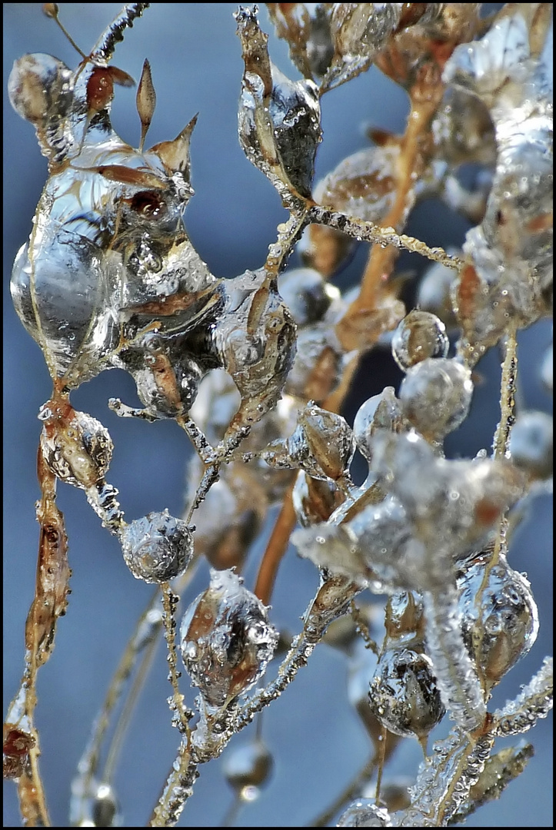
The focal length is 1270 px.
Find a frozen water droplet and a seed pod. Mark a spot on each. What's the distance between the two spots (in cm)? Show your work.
Frozen water droplet: at (157, 547), depth ≈ 9.3 cm
Seed pod: at (275, 114), depth ≈ 8.6 cm
Difference in the image plane ≈ 3.1 cm
Depth difference = 9.3 - 8.6 = 0.7 cm
Straight-line distance = sqrt(difference in the image plane^2 + depth difference^2) = sqrt(3.1^2 + 0.7^2) = 3.2 cm
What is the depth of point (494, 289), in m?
0.084
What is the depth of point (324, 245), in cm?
12.5
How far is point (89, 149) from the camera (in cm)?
9.0
